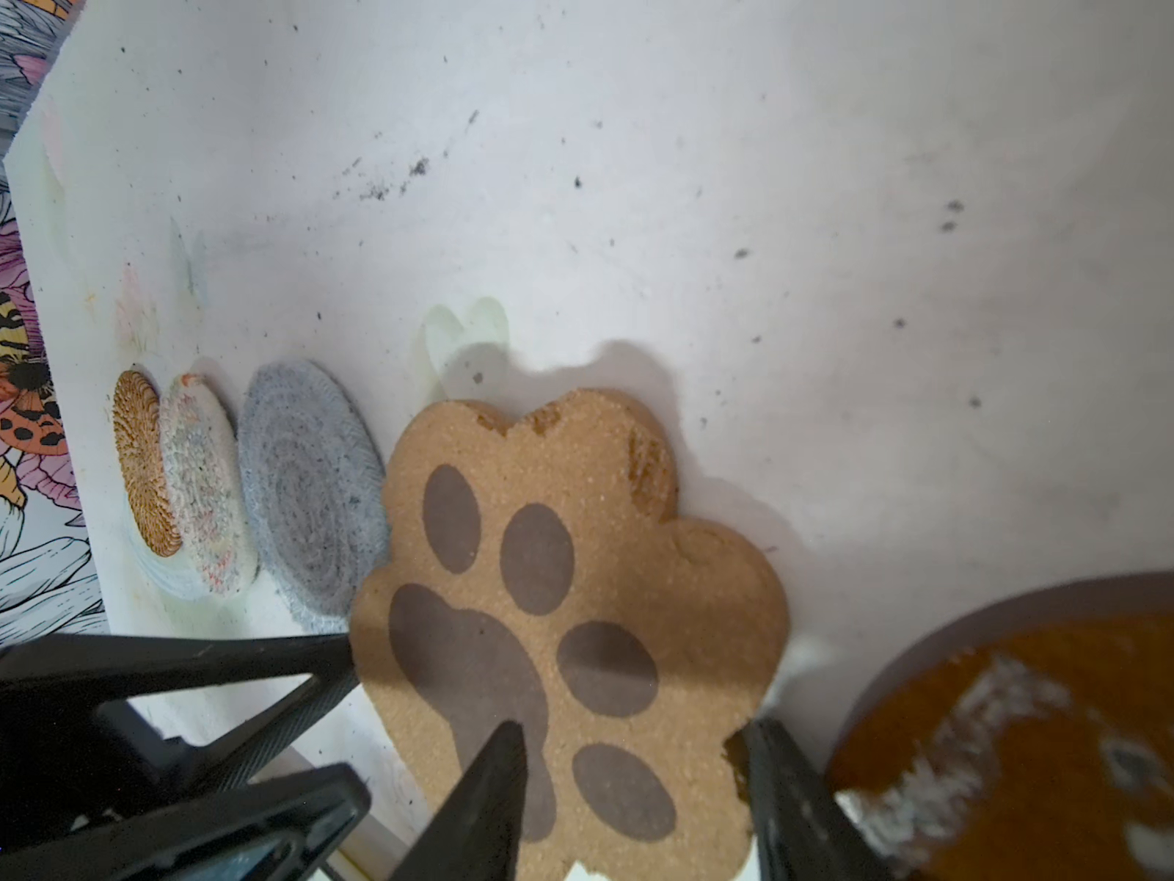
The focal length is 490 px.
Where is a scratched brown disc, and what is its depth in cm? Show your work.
Pixel: (133, 399)
Edges: (128, 370), (158, 553)
Span in pixels = √((158 - 128)² + (553 - 370)²) = 185 px
True span ≈ 10.7 cm
Distance = focal length × true span / span in pixels = 490 × 10.7 / 185 = 28.3 cm
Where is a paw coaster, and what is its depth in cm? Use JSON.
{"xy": [574, 613], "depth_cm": 10.6}
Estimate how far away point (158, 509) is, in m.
0.299
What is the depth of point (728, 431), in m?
0.091
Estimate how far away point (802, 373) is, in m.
0.082
